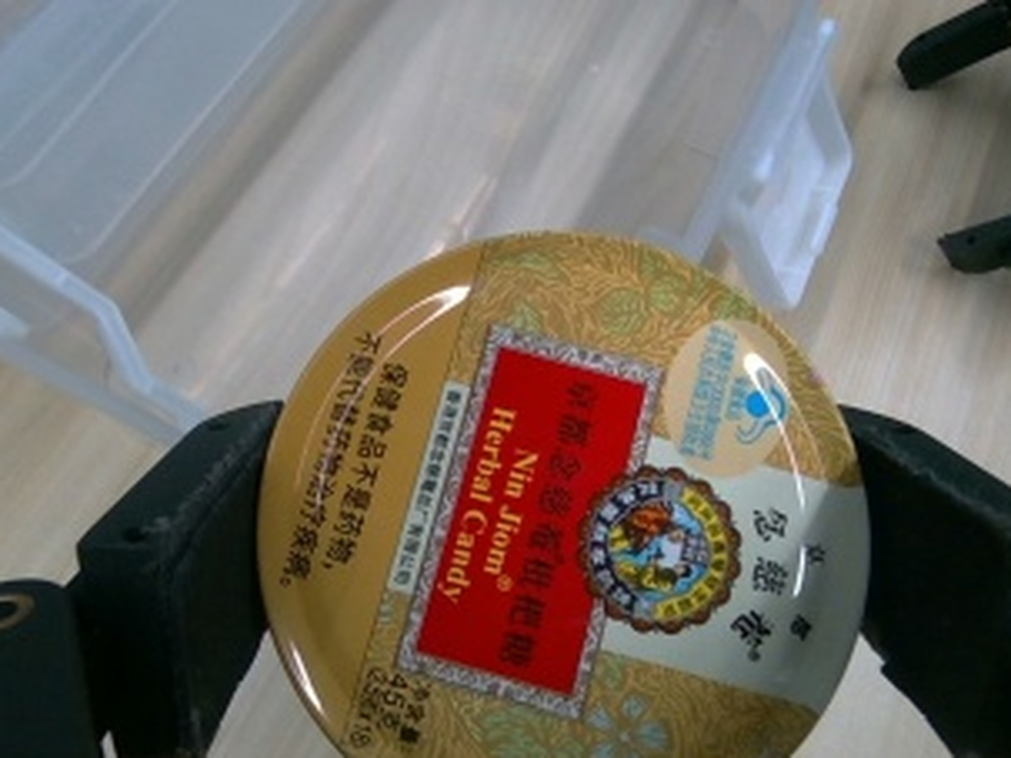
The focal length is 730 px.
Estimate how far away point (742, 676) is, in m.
0.076
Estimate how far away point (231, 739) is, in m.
0.227
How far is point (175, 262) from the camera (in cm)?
29.1
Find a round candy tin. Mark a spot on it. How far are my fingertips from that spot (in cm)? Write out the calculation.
Where the fingertips would meet: at (545, 449), depth ~ 11.4 cm
Round candy tin: at (565, 512), depth ~ 7.8 cm
Forward = object depth - fingertip depth = 7.8 - 11.4 = -3.6 cm
Right of the fingertips ~ -0.1 cm
Down from the fingertips ~ 0.5 cm
Total distance = sqrt(forward**2 + right**2 + down**2) = sqrt((-3.6)**2 + (-0.1)**2 + 0.5**2) = 3.6 cm
